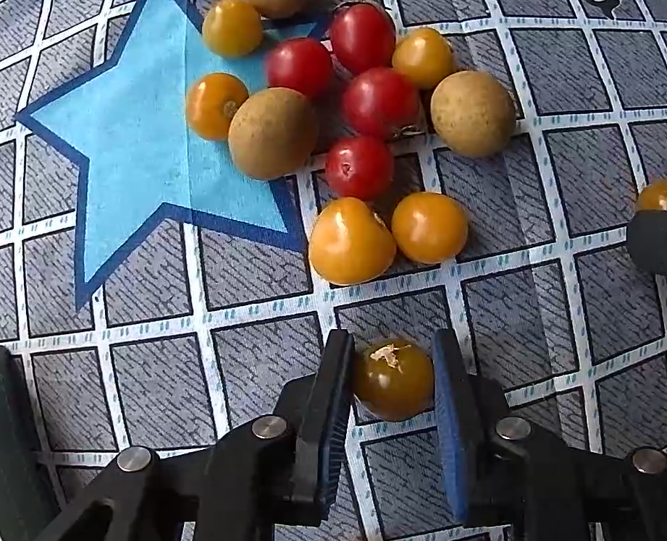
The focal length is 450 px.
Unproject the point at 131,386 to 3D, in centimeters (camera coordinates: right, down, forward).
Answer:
(-7.0, 4.1, 13.9)

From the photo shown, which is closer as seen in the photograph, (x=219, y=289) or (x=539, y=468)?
(x=539, y=468)

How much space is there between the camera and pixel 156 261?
14.2 cm

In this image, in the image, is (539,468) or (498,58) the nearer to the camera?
(539,468)

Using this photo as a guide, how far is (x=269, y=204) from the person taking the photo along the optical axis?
5.59 inches

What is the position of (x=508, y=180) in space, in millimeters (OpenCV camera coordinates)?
(57, -29, 137)

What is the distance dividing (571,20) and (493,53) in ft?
0.143

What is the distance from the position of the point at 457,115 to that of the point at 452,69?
0.022 metres

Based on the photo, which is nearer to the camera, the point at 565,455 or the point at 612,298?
the point at 565,455

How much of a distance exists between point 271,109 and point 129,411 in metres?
0.110

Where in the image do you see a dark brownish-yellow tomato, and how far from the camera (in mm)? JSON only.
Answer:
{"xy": [394, 380], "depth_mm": 113}

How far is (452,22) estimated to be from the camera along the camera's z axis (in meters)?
0.143

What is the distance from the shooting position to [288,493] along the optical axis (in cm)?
7.1

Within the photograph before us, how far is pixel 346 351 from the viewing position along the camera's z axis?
11.2 centimetres

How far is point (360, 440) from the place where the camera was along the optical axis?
0.133 metres

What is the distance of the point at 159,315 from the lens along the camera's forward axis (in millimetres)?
141

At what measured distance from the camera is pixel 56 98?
0.151 meters

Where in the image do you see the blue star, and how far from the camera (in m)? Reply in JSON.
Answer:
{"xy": [135, 160], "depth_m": 0.147}

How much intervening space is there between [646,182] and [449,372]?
10.9 centimetres

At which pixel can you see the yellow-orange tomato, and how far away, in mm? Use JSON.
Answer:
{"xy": [665, 195], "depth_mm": 111}
